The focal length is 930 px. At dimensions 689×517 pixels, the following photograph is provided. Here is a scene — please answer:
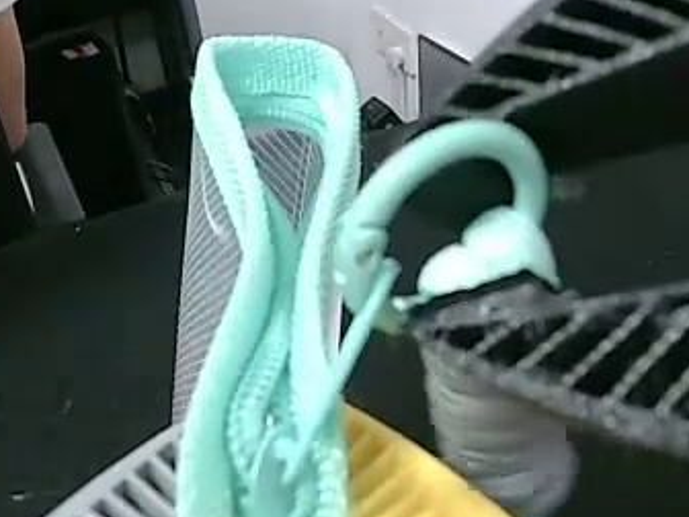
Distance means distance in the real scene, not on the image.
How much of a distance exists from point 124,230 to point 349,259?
379 millimetres

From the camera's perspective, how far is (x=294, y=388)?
4.45 inches

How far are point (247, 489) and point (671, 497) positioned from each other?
0.265 meters

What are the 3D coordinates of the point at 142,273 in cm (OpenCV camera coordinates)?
(-9.8, 0.7, 45.1)

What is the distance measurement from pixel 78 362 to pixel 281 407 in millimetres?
316

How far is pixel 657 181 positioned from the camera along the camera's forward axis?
48.5 cm

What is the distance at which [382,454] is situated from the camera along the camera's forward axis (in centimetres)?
11.3

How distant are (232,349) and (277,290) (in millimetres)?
13

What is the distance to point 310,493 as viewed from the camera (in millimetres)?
106

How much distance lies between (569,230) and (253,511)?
38.1cm

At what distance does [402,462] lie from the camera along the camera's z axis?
0.367 ft

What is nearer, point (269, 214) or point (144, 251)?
point (269, 214)

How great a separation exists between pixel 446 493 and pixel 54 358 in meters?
0.335

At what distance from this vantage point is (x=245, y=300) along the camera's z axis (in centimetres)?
11.8

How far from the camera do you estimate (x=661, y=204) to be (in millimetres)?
470

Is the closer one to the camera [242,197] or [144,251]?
[242,197]

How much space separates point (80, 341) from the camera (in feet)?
1.369

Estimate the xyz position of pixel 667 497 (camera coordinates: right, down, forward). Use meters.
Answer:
(0.113, 0.084, 0.331)

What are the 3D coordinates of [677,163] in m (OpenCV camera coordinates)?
(0.175, -0.050, 0.497)

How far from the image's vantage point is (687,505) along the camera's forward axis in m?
0.328
